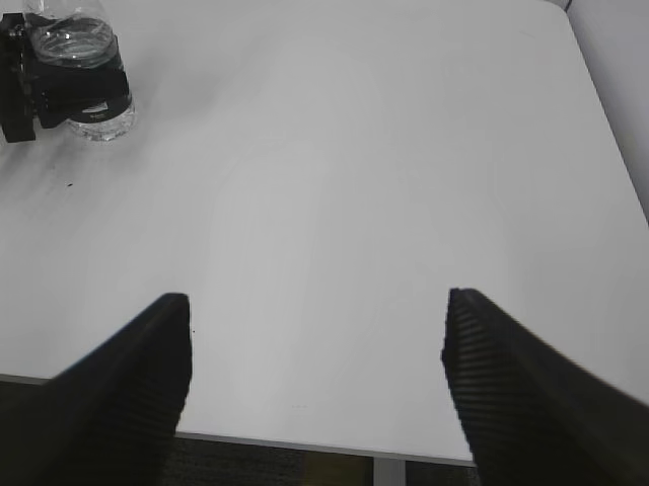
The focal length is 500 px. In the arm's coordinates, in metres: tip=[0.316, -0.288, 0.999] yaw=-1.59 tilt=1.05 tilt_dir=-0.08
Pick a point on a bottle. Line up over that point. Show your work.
Bottle: pixel (71, 32)
Where the gripper would land: (275, 483)
Offset right in the picture ≈ -0.169 m
Offset up in the picture ≈ 0.287 m
Picture right, in the arm's axes = (cos(yaw), sin(yaw)) = (cos(-1.59), sin(-1.59)) = (-0.019, -1.000)
Picture up, in the arm's axes = (-sin(yaw), cos(yaw)) = (1.000, -0.019)
Move = offset right × picture right + offset up × picture up = -0.169 × (-0.019, -1.000) + 0.287 × (1.000, -0.019) = (0.290, 0.164) m
Target = tip + move = (0.316, -0.288) + (0.290, 0.164) = (0.606, -0.124) m
Length of the move = √(0.290² + 0.164²) = 0.333 m
Lined up to begin with (within 0.02 m)? 0.333 ≥ 0.02, so no
